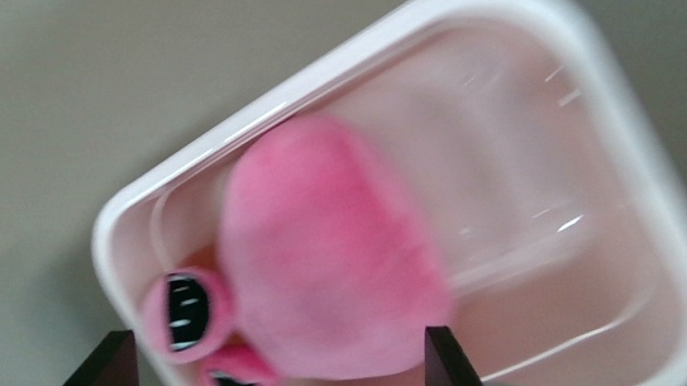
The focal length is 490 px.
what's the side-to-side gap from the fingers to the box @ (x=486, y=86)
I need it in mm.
The sideways correction needed to align the end effector with the box @ (x=486, y=86) is 139 millimeters to the right.

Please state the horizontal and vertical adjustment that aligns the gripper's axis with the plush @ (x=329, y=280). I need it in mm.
Aligning the claw with the plush @ (x=329, y=280) in the gripper's frame takes 21 millimeters to the right and 30 millimeters down.

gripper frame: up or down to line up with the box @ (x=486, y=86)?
To aim directly at the box @ (x=486, y=86), the end effector must shift, in its own frame, up.

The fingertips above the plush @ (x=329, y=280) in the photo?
No.

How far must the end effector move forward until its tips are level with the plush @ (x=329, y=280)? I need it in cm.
The along-axis distance from the fingertips to the plush @ (x=329, y=280) works out to 13.3 centimeters.

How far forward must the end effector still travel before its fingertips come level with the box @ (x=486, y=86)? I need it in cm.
The gripper's remaining advance to be level with the box @ (x=486, y=86) is 20.4 centimeters.

